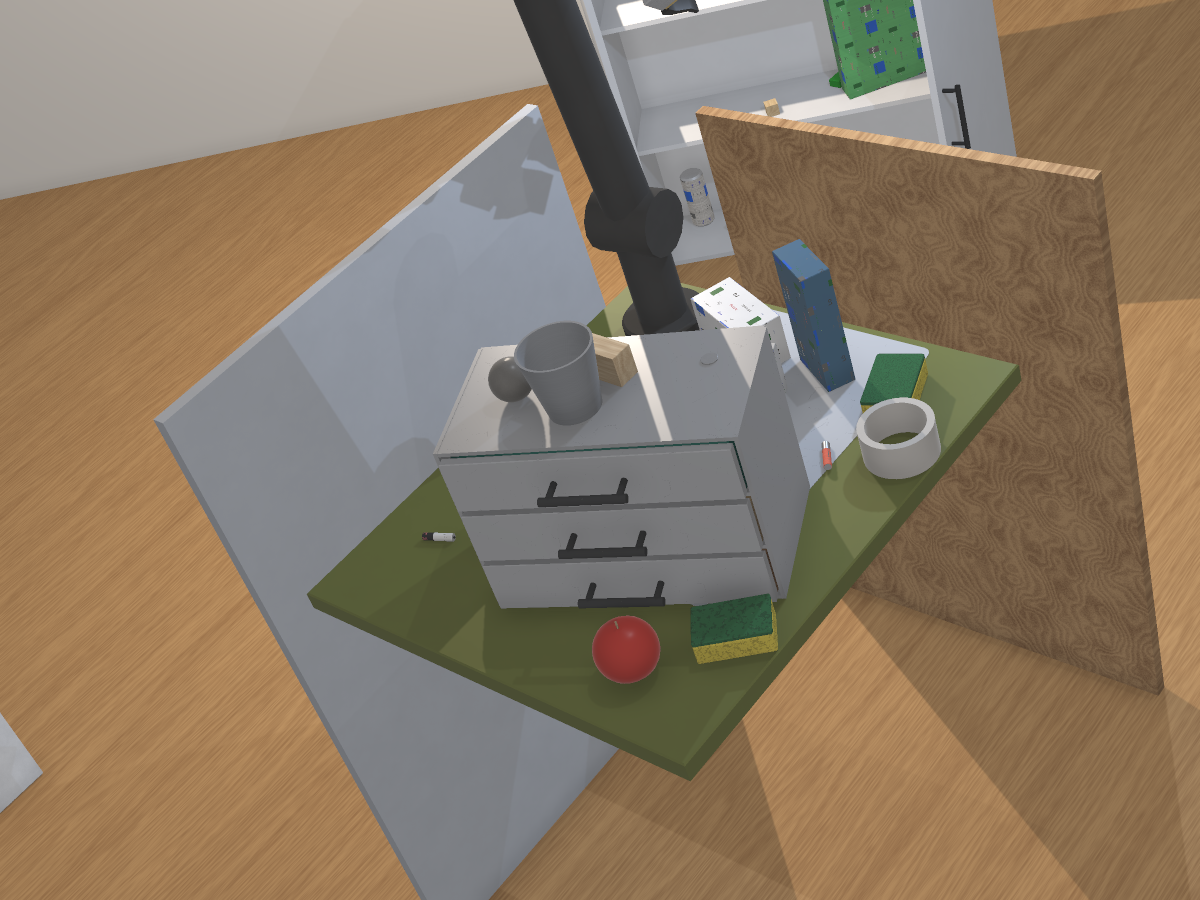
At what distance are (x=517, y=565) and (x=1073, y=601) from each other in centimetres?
113.0

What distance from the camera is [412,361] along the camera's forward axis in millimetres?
2543

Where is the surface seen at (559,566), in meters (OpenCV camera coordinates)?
(-0.047, 0.136, 2.134)

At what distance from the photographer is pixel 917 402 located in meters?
2.222

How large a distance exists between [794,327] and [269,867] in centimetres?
143.2

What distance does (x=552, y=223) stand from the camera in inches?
105.83

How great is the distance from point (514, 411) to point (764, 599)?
355 mm

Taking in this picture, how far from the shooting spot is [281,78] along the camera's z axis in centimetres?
511.9

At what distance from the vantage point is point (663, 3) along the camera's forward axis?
248.0 centimetres

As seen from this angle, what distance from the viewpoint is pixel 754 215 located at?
2777mm

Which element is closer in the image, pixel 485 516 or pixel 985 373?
pixel 485 516

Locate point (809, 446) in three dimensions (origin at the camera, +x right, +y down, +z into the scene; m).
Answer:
(0.262, -0.004, 2.289)

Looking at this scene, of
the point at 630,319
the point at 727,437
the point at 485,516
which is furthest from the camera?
the point at 630,319

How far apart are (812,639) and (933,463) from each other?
105.6 cm

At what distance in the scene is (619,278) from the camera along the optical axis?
4235mm

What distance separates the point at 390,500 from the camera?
2.578 meters

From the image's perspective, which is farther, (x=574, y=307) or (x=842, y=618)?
(x=842, y=618)
